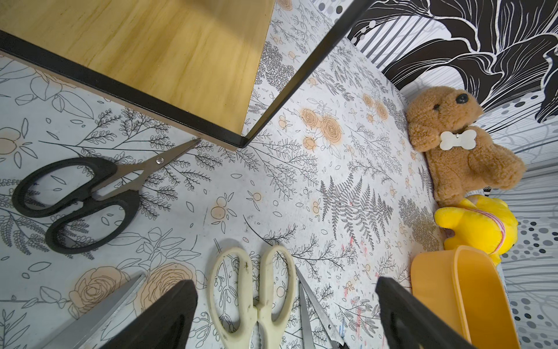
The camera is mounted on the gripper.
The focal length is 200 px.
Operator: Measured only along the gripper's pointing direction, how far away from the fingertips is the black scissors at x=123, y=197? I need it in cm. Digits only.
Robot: 5.8
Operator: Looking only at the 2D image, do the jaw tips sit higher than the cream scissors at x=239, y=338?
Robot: yes
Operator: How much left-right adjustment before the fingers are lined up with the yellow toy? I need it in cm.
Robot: 34.7 to the right
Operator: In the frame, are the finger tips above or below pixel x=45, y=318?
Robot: above
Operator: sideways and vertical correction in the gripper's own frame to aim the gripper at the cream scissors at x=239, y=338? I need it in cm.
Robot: 3.3 to the left, 8.6 down
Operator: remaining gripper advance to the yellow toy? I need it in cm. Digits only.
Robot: 20.5
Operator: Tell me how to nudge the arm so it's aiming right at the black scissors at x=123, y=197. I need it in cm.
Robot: 11.5 to the left, 1.1 up
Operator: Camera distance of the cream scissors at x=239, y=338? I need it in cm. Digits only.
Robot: 15.2
